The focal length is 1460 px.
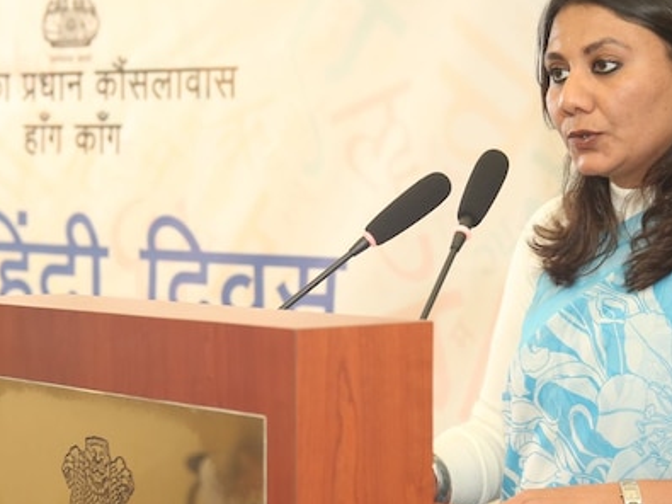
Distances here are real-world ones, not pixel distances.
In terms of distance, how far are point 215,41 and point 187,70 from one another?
9cm

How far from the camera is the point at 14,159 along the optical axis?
3288 millimetres

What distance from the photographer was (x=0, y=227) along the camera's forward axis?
330 cm

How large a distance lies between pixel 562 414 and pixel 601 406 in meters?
0.06

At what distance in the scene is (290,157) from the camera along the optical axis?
9.25 ft

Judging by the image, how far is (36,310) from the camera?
1.27 meters

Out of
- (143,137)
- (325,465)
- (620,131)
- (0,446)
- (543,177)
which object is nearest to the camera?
(325,465)

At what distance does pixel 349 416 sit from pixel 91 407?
0.87 feet

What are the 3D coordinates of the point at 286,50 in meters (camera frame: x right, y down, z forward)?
(-0.09, -0.38, 2.82)

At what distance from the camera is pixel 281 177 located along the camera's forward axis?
9.28 ft

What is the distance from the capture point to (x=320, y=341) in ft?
3.39

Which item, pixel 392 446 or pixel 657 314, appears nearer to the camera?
pixel 392 446

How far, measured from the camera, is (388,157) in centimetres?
267

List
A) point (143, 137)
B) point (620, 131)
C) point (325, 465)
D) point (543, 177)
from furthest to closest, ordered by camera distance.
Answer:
point (143, 137) → point (543, 177) → point (620, 131) → point (325, 465)

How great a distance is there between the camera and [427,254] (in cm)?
264

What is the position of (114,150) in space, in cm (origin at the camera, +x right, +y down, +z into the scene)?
(-47, -21, 311)

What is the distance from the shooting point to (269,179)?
2.85 m

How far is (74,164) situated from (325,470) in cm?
224

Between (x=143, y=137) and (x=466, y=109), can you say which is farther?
(x=143, y=137)

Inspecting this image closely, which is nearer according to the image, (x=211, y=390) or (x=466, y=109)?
(x=211, y=390)

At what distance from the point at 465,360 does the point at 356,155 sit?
1.42 feet

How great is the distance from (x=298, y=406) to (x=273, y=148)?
1.85 meters

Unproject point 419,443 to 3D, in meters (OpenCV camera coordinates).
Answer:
(0.06, 0.15, 1.10)
